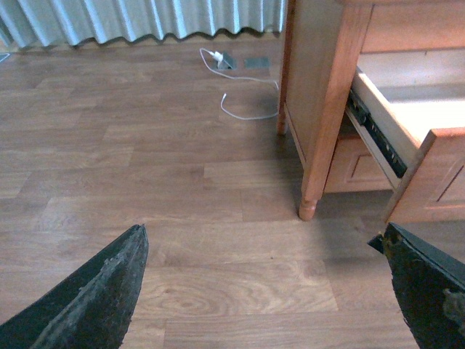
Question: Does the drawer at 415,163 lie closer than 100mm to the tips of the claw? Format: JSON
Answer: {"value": false}

